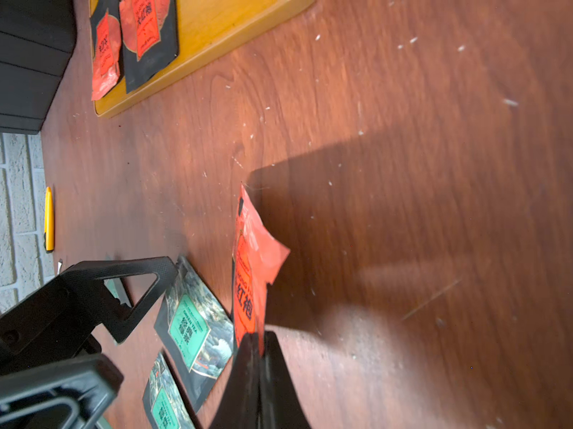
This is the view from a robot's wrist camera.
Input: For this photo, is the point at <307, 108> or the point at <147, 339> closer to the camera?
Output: The point at <307, 108>.
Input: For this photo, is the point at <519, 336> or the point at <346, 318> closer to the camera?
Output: The point at <519, 336>.
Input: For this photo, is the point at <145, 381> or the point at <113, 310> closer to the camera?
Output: The point at <113, 310>.
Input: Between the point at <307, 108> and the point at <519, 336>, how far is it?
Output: 10.6 centimetres.
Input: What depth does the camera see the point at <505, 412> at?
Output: 8.5 centimetres.
